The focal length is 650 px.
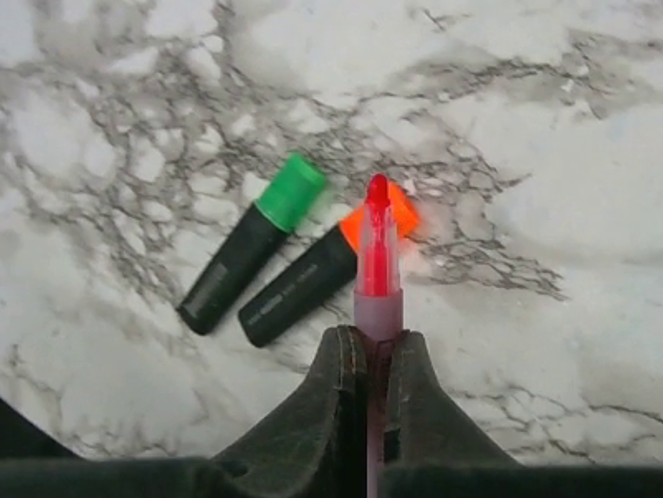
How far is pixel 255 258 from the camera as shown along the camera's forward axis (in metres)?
0.34

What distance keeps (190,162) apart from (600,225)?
234 millimetres

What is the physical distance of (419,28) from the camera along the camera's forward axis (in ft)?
1.08

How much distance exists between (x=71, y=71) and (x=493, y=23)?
29.2 cm

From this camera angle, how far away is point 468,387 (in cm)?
28.0

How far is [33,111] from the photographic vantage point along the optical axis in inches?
18.45

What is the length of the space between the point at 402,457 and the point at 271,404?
260 millimetres

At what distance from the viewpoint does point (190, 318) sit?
34.9cm

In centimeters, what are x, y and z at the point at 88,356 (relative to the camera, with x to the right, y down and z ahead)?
(-14.2, 6.3, 39.7)

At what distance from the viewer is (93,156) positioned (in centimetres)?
43.1

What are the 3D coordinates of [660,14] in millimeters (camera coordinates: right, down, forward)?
(144, -104, 270)

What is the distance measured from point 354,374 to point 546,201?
195 mm

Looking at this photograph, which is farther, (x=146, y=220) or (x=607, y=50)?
(x=146, y=220)

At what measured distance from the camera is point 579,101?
281 mm

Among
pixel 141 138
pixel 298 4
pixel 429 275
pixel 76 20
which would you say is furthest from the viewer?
pixel 76 20

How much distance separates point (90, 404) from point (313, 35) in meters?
0.24

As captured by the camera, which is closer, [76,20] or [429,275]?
[429,275]

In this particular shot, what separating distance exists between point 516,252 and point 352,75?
0.434 feet

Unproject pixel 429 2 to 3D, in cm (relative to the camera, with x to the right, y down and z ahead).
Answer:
(5.0, -12.6, 33.1)

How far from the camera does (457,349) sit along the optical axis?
286 millimetres

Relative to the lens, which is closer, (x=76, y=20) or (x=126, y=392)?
(x=126, y=392)

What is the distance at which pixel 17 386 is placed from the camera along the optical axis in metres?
0.42

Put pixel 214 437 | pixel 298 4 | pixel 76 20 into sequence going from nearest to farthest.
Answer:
pixel 214 437 < pixel 298 4 < pixel 76 20
